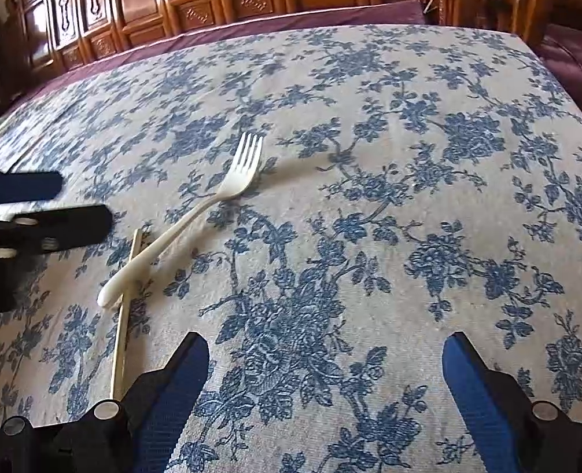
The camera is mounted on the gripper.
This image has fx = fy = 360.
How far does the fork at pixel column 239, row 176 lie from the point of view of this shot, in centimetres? 24.1 centimetres.
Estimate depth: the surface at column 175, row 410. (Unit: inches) 3.4 inches.
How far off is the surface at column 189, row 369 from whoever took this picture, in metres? 0.100 metres.
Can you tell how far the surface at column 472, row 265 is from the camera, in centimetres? 16.6 centimetres.
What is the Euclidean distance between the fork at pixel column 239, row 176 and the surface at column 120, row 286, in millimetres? 107 millimetres.
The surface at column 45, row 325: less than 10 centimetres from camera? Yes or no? No.
